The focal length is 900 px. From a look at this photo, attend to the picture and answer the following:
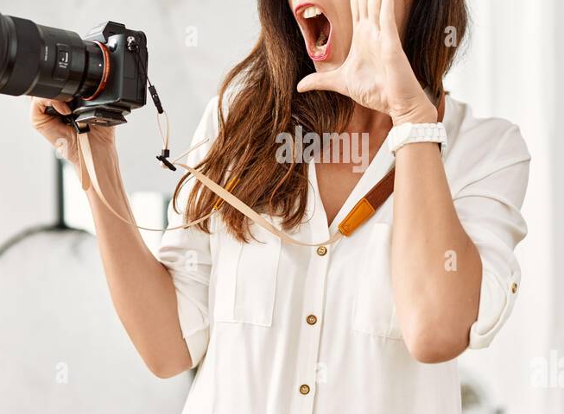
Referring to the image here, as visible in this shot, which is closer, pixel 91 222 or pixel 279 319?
pixel 279 319

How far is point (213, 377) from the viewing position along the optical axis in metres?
1.06

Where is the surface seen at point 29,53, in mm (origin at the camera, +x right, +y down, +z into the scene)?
(-256, -156, 923)

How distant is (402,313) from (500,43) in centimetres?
155

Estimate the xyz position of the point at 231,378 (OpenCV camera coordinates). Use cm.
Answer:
(-6, 20, 104)

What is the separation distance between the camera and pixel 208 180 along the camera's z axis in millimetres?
1009

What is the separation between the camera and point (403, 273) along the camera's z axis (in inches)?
36.0

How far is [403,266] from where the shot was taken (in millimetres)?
915

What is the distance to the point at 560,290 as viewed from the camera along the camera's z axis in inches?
92.0

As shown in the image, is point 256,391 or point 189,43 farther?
point 189,43

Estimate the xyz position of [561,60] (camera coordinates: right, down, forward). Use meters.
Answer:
(0.72, -0.37, 2.26)

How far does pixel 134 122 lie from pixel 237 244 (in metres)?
0.88

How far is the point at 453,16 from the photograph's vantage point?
1095 millimetres

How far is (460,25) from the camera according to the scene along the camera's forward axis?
1.10 meters

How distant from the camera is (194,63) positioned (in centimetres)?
187

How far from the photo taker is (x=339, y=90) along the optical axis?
966mm

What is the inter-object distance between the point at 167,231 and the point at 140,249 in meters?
0.05

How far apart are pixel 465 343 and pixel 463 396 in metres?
1.44

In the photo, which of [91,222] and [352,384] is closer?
[352,384]

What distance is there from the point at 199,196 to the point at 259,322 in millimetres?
167

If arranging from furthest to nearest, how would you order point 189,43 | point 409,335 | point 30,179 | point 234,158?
point 30,179
point 189,43
point 234,158
point 409,335

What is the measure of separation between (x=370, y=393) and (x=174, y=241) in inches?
11.7

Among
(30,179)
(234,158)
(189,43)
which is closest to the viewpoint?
(234,158)
